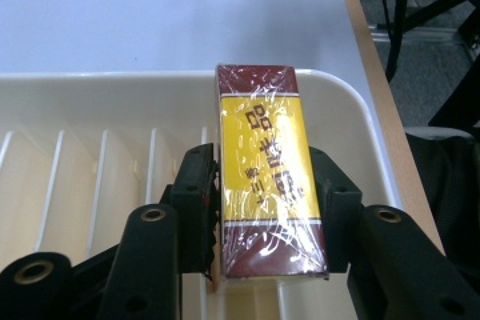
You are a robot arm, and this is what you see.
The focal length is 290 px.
the small rectangular box width (real) = 0.02 metres
viewer distance to the small rectangular box = 0.06 metres
